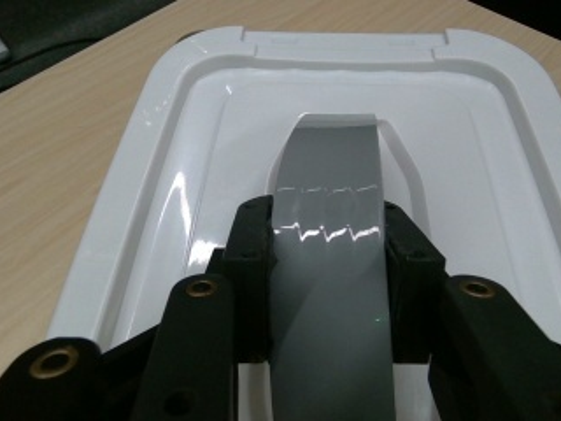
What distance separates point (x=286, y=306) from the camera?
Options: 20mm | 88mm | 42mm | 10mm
88mm
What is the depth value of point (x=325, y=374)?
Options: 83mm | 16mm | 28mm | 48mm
83mm
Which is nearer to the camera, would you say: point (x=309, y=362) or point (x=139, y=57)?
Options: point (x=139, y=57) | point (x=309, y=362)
point (x=309, y=362)
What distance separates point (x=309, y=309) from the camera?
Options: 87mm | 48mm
87mm
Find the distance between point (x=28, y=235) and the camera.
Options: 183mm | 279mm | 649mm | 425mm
279mm
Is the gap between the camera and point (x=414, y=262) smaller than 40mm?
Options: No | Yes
No
